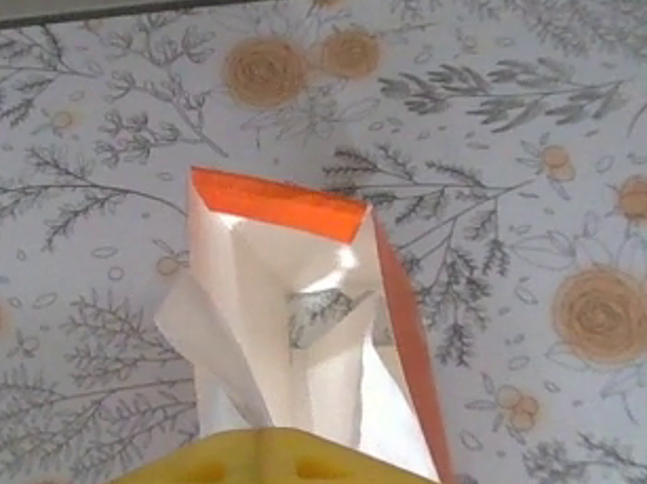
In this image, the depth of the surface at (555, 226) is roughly thirty-six centimetres.
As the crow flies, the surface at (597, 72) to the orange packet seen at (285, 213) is twenty-two centimetres.
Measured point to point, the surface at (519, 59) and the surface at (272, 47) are twelve centimetres apart.
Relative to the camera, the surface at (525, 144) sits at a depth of thirty-seven centimetres.
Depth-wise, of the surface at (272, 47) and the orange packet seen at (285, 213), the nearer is the orange packet seen at (285, 213).
